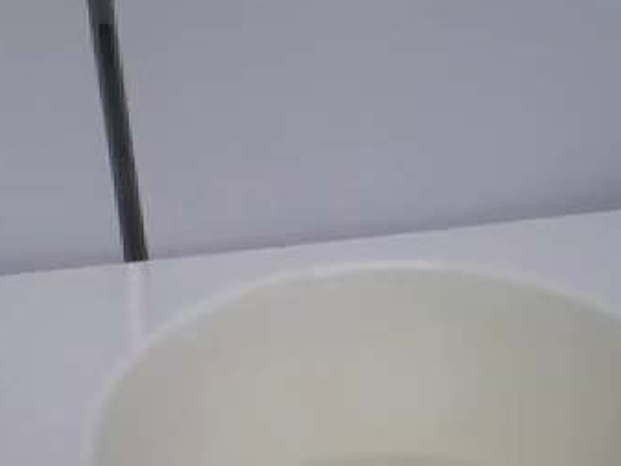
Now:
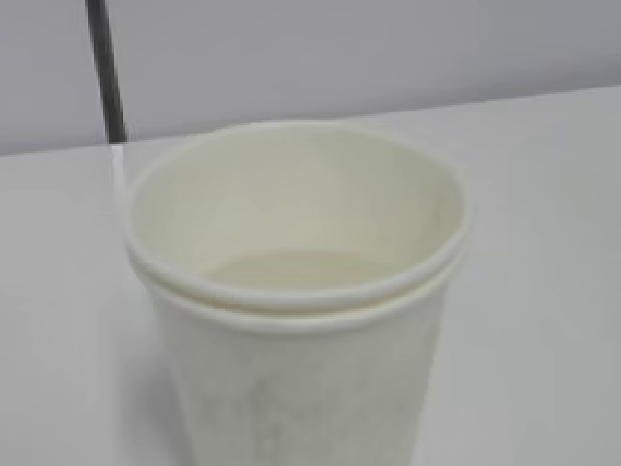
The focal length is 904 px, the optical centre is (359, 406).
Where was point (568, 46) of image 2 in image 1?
out of view
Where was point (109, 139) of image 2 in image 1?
[126, 256]
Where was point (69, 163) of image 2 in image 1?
[71, 286]
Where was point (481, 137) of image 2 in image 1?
[589, 261]
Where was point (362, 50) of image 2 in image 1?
[438, 155]
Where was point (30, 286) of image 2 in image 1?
out of view
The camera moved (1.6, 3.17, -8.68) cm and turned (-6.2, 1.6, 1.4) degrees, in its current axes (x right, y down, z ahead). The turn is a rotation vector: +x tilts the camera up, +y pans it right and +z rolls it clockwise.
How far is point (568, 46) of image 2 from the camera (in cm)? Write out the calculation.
Same point in image 1: out of view, so can't triangulate
Depth by eye: about 43.9 cm
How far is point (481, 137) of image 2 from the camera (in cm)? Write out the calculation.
Same point in image 1: (589, 261)
Lens distortion: small
Corrected for the turn = (589, 261) rotated by (6.2, -1.6, -1.4) degrees = (563, 154)
Shift in x = 563 - 481 = 82 px
Pixels from centre = 563 - 359 = 204 px
Depth = (focal length * move right - pixels from centre * move ahead) / shift = (904 * 1.6 - 204 * (-8.68)) / 82 = (1446.4 - (-1770.72)) / 82 = 3217.12 / 82 = 39.2 cm
